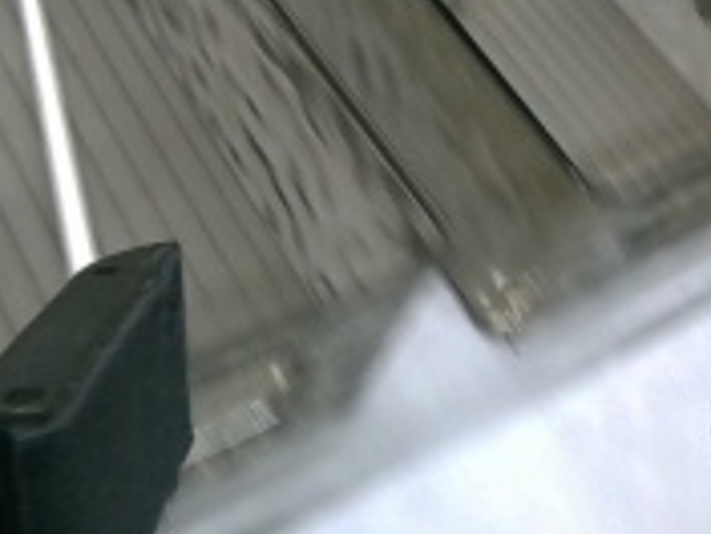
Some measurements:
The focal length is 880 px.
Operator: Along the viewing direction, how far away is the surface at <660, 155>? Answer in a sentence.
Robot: The surface at <660, 155> is at a depth of 0.325 meters.
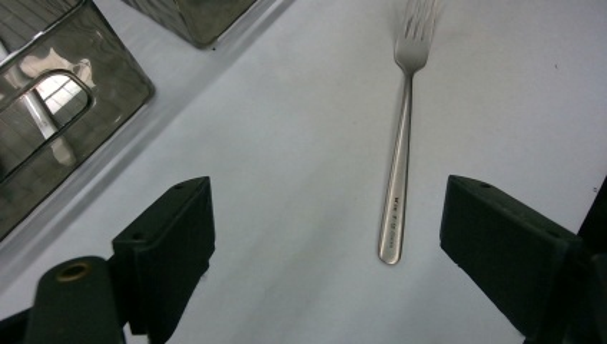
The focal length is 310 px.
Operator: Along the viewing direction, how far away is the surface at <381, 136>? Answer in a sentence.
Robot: The surface at <381, 136> is at a depth of 0.201 meters.
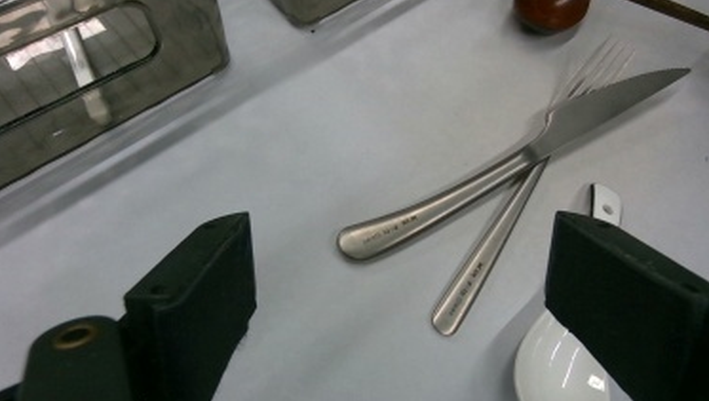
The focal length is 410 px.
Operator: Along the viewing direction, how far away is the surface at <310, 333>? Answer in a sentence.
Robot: The surface at <310, 333> is at a depth of 0.178 meters.
